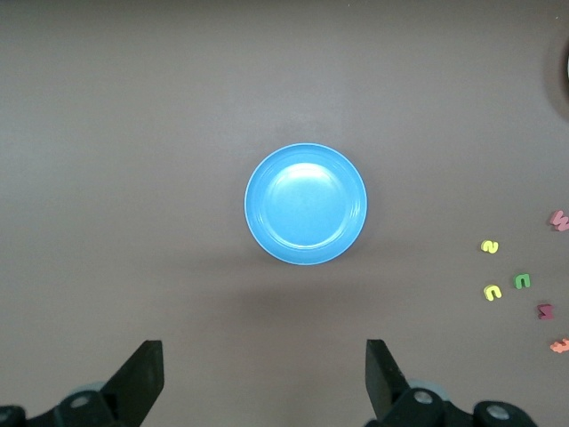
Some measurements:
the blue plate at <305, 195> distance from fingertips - 42.3 centimeters
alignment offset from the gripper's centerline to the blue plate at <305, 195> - 4.0 centimeters to the right / 6.3 centimeters up
